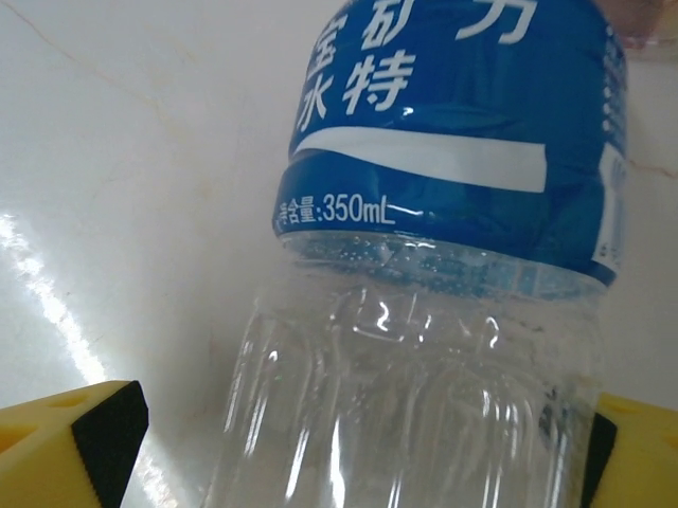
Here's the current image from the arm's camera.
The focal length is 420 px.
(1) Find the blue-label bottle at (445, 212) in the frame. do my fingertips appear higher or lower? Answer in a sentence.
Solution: The fingertips are lower in the frame.
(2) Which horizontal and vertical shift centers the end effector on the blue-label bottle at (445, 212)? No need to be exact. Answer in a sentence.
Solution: Go 15 millimetres to the right and 50 millimetres up.
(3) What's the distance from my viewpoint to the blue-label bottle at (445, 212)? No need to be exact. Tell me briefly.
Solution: Maybe 61 millimetres.
